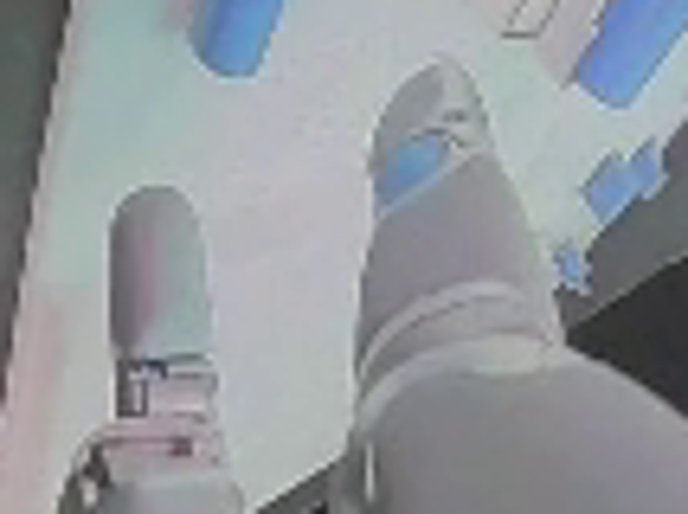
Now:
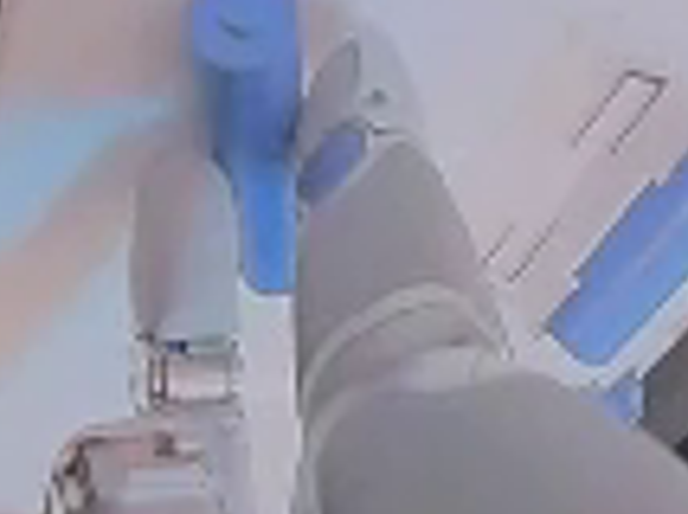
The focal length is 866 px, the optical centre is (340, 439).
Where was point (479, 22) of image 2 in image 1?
out of view
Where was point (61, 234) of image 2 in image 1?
[174, 13]
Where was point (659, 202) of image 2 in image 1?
out of view
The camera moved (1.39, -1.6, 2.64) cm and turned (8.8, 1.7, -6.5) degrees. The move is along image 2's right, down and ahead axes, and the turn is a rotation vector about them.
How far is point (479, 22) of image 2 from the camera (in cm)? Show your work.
Match in image 1: out of view, so can't triangulate
Depth by eye ≈ 13.9 cm
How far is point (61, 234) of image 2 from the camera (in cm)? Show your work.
Match in image 1: (174, 13)
Lens distortion: too large to triangulate
Depth by eye ≈ 12.4 cm
